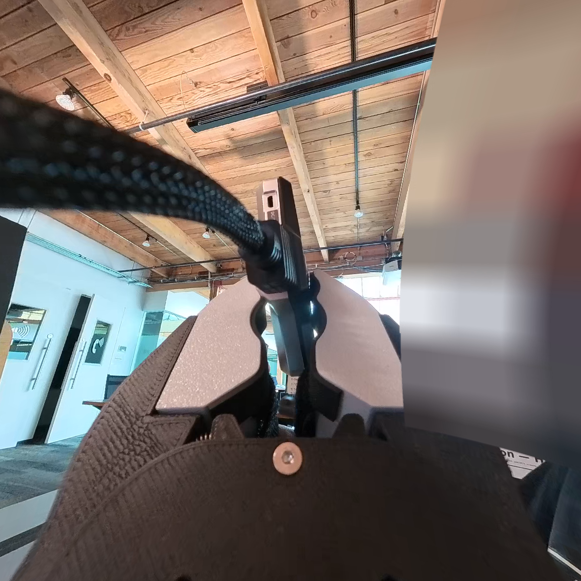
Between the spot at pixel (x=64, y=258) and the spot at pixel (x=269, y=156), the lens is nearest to the spot at pixel (x=269, y=156).
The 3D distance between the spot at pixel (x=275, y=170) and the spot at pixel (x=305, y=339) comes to 335 centimeters.
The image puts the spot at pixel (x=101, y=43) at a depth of 185 centimeters.
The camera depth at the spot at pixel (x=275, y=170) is 308 centimeters.
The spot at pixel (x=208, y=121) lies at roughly 206 centimeters from the camera.
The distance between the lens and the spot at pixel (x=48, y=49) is 199 centimeters.
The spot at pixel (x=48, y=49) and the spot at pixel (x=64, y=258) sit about 329 centimeters from each other.
